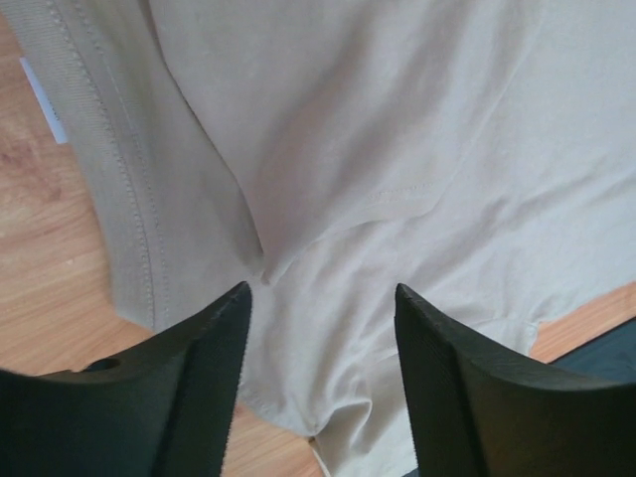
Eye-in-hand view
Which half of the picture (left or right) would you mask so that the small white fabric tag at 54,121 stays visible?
right
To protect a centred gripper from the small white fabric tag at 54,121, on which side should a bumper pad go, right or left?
left
